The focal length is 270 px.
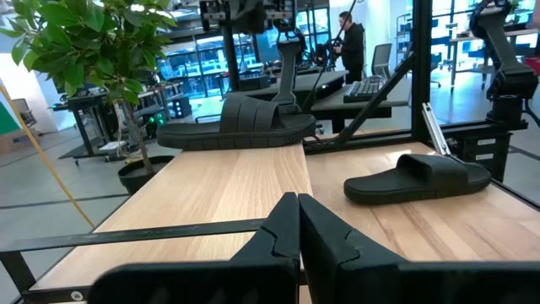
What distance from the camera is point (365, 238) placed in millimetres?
68

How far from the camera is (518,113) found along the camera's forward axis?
710 millimetres

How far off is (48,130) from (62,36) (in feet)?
17.598

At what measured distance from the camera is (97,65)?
1.349 ft

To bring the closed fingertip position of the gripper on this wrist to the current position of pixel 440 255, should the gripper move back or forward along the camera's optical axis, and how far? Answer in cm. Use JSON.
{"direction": "forward", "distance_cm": 24.2}

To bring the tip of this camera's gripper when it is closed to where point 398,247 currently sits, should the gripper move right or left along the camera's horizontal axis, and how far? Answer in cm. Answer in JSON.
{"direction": "right", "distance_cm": 16.5}

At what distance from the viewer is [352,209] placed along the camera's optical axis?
478 millimetres

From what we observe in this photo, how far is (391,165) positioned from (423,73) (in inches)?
10.38

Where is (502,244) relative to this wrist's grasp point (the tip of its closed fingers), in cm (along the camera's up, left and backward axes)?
(-9.8, -29.2, -24.4)

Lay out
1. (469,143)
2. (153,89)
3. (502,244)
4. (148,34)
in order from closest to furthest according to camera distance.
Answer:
(502,244) → (148,34) → (469,143) → (153,89)

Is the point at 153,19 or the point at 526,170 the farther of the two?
the point at 526,170

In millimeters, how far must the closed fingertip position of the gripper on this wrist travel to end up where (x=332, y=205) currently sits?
412

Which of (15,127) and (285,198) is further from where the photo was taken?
(15,127)

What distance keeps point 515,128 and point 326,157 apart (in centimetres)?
51.3

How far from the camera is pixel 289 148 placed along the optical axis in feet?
1.285

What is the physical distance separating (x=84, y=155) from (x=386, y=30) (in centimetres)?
437.5

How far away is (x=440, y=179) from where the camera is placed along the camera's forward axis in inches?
18.04

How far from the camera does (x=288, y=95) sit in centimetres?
72.3

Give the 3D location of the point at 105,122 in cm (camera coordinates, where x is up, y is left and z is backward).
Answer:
(42.9, 224.6, -365.0)

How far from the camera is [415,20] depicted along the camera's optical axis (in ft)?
2.159

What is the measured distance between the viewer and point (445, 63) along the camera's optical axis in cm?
404.8

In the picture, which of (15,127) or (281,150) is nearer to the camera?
(281,150)

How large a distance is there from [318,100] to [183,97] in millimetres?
3876

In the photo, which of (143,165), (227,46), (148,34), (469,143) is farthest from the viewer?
(227,46)

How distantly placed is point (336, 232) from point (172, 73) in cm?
496.7

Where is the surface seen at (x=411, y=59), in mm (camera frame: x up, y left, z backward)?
(242, -355, -691)

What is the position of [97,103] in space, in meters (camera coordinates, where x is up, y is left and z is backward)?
(0.676, 2.299, -3.570)
